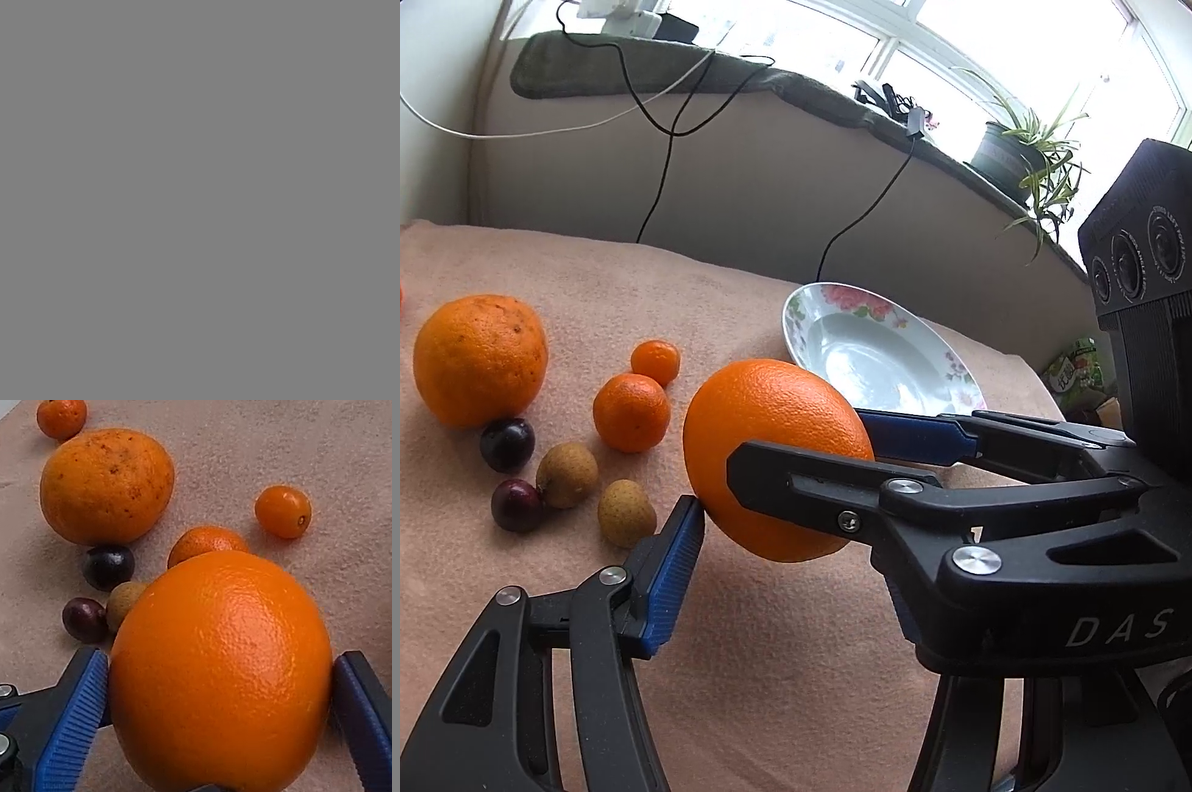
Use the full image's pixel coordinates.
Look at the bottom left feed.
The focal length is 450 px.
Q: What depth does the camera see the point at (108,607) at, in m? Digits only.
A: 0.209
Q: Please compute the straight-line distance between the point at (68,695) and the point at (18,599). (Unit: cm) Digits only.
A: 18.2
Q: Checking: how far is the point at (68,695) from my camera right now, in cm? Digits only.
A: 9.7
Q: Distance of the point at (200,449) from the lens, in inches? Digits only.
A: 10.5
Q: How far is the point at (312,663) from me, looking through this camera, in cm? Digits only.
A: 10.9
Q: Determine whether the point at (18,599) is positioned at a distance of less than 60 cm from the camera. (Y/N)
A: Y
